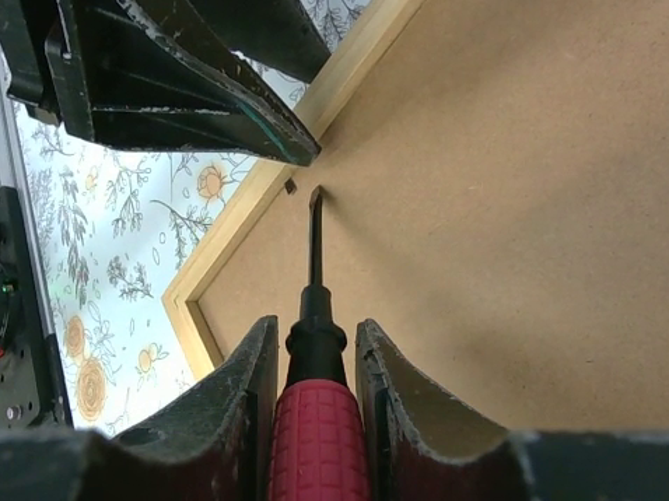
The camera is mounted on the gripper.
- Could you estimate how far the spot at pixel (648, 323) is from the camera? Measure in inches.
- 5.5 inches.
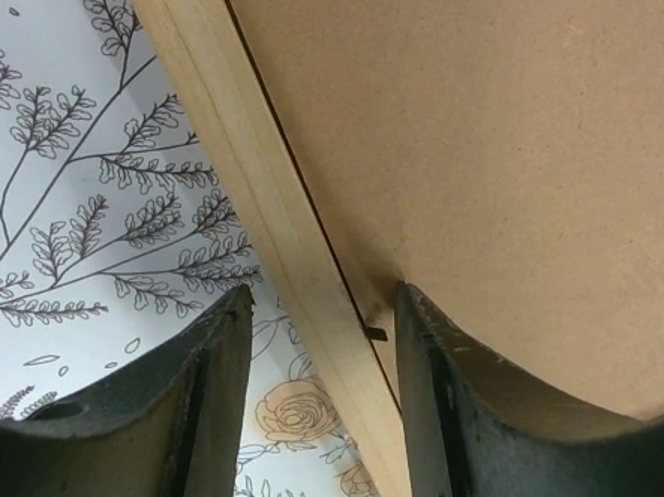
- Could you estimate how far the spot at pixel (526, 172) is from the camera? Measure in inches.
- 5.5 inches.
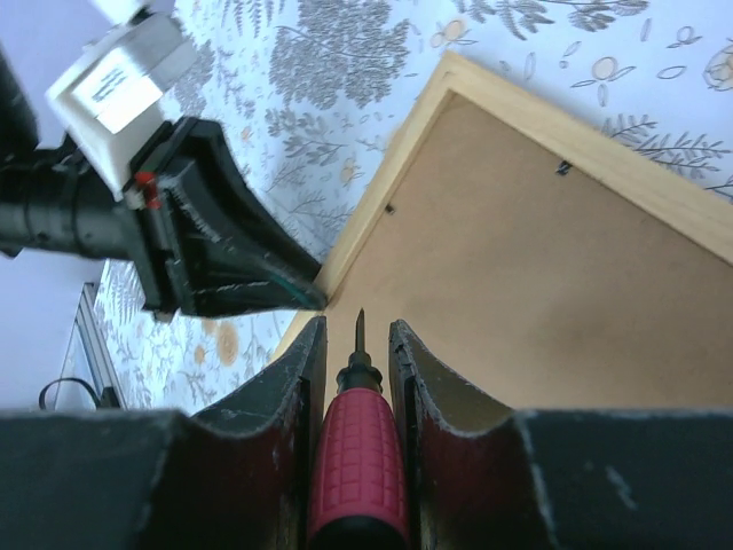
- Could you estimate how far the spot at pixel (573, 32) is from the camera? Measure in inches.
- 7.8 inches.
